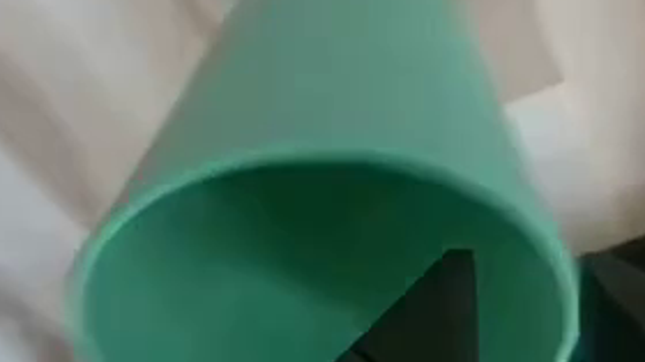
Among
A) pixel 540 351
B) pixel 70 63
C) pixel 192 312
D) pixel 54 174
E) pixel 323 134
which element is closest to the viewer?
pixel 323 134

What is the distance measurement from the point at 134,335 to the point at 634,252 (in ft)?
0.637

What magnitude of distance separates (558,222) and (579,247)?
0.052 ft

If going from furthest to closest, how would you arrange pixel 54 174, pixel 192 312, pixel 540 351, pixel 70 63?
pixel 54 174
pixel 70 63
pixel 192 312
pixel 540 351

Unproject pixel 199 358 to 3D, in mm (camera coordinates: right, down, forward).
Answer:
(-23, 34, 154)

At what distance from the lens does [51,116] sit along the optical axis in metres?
0.256

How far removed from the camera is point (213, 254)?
16.8 cm

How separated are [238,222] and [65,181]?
114mm

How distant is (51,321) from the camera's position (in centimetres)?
31.7

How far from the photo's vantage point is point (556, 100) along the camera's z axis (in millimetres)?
236

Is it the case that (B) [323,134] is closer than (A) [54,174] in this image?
Yes

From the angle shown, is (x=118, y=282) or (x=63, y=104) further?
(x=63, y=104)

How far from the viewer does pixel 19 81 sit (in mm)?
248

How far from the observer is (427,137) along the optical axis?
0.116 metres

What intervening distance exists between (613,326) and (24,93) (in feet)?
0.691

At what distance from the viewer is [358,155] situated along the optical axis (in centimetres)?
10.9

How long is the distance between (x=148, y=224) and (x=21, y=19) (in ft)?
0.387

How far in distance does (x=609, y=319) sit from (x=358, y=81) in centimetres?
6.1

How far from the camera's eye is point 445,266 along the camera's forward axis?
9.8cm

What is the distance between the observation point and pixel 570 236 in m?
0.272

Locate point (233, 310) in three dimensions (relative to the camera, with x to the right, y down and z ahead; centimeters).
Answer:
(-1.8, 2.7, 16.7)

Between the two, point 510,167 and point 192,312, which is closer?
point 510,167

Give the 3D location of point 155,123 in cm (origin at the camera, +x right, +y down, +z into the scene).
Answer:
(-5.1, -1.9, 25.4)
